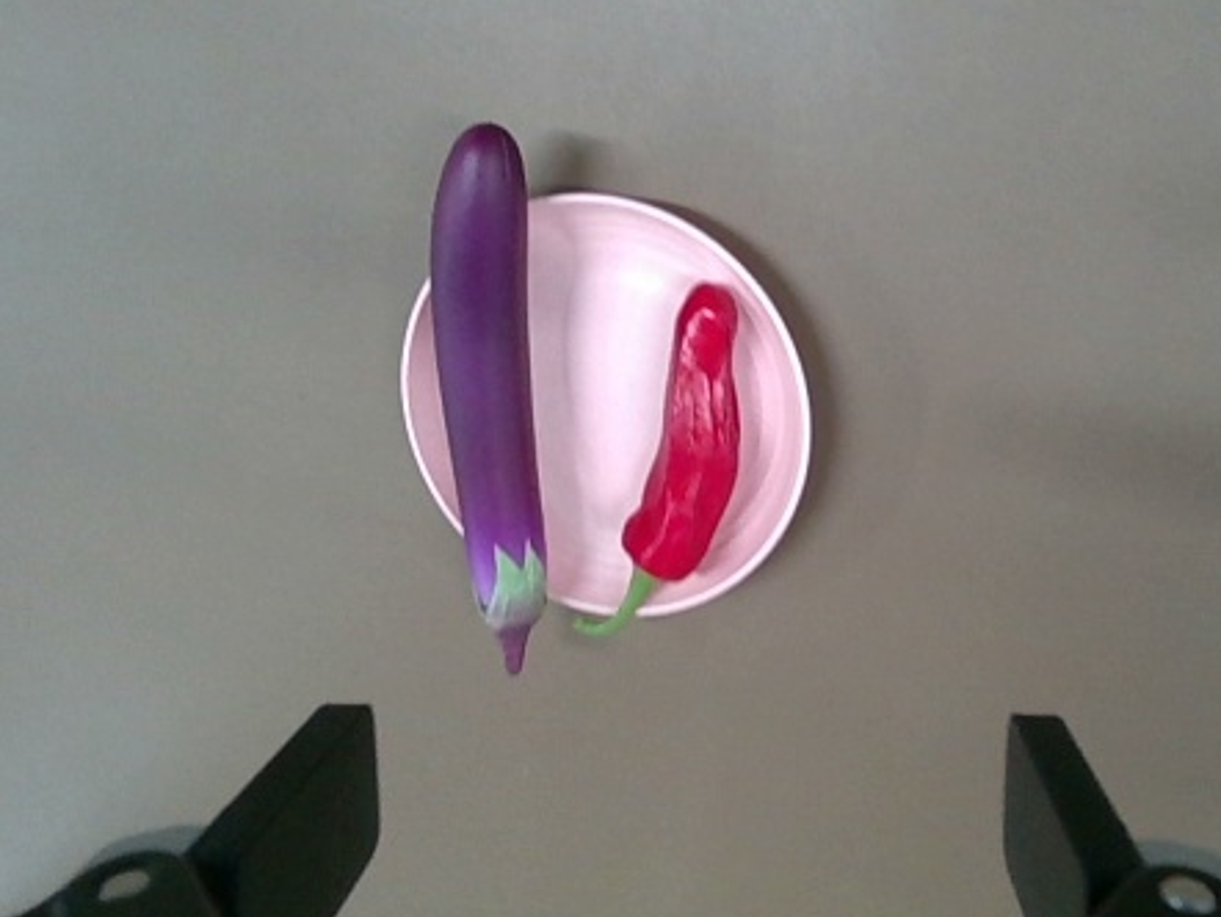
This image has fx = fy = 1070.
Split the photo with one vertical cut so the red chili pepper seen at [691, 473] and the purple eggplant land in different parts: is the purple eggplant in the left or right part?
Left
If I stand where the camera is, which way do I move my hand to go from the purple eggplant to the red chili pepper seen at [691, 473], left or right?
Right
